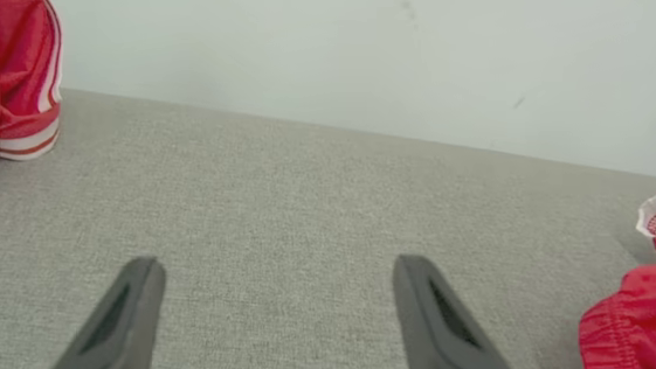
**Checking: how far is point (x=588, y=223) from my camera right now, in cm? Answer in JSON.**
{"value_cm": 37.1}

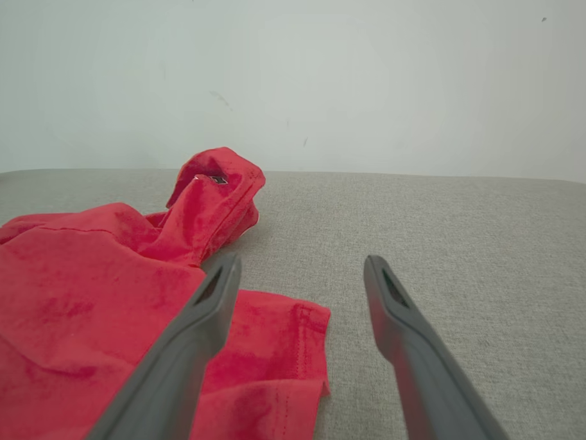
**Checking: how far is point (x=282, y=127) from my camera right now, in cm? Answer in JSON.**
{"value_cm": 59.5}

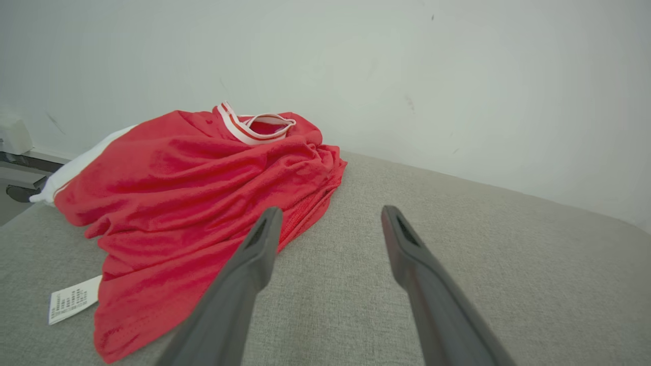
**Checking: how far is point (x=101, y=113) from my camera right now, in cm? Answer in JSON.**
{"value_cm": 59.4}

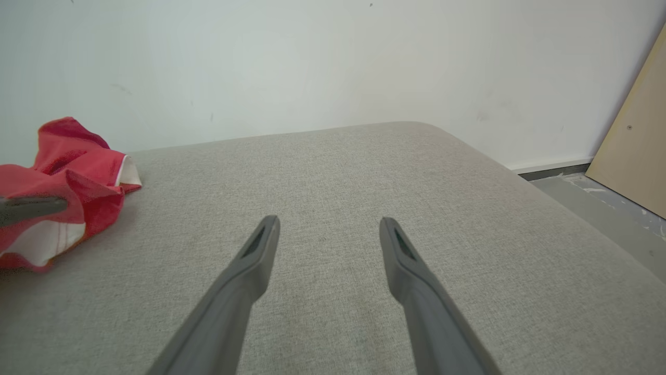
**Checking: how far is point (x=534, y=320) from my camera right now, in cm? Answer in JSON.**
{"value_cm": 16.5}

